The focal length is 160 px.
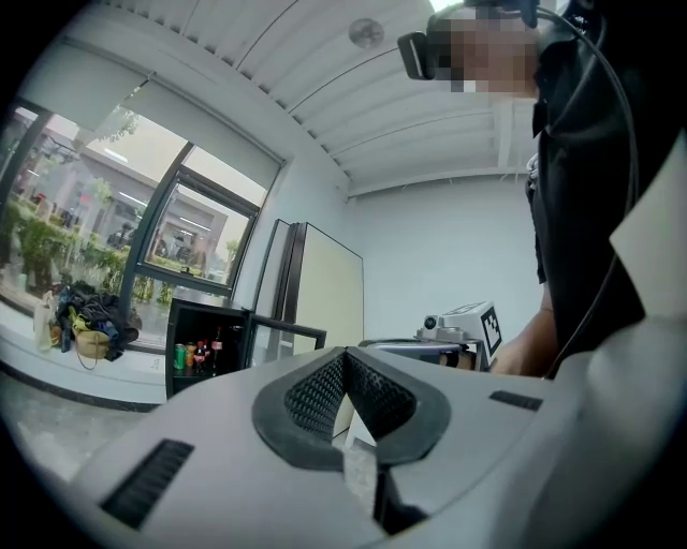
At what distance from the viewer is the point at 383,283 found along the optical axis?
1712 millimetres

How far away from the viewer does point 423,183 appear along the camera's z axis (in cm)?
172.8

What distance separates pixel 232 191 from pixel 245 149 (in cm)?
46.6

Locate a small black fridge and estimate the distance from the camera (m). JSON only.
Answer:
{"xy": [198, 322], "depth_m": 0.657}

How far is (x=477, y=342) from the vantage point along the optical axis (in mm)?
146

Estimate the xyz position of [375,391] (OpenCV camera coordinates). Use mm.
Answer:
(17, 65, 76)

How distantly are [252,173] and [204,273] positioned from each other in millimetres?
1088

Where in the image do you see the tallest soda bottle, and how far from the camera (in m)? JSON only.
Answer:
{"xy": [218, 344], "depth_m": 0.700}

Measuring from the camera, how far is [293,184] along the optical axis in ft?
5.04

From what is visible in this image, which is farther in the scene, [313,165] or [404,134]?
[313,165]

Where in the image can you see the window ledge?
(123, 371)

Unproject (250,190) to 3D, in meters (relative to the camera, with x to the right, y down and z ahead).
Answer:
(-0.976, -0.873, 1.436)

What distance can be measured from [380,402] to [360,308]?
167.1cm

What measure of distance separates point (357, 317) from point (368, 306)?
187 mm

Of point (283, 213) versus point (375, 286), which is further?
point (375, 286)

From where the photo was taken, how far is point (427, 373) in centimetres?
6.7

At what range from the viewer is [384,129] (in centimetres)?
130.5

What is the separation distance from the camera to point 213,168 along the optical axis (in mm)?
1097

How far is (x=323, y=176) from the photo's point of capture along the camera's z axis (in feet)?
6.16

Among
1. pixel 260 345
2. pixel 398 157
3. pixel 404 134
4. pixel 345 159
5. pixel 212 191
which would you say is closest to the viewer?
pixel 260 345
